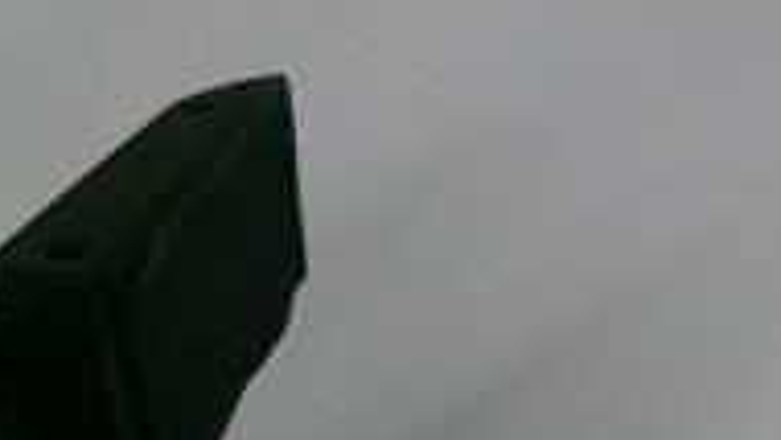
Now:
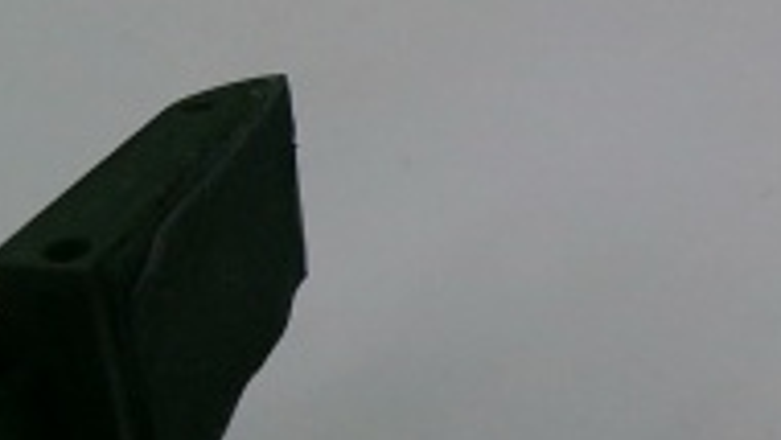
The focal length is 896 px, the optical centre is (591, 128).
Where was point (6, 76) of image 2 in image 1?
out of view
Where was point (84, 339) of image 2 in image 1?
on the gripper
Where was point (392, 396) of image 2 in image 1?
out of view
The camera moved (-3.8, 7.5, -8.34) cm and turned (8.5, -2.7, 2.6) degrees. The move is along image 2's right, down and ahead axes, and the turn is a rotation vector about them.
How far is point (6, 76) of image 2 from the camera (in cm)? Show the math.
In image 1: out of view, so can't triangulate
Depth by eye: about 26.9 cm
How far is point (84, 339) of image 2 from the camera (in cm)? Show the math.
In image 1: it moves with the camera, so can't triangulate
Depth by eye: about 6.6 cm
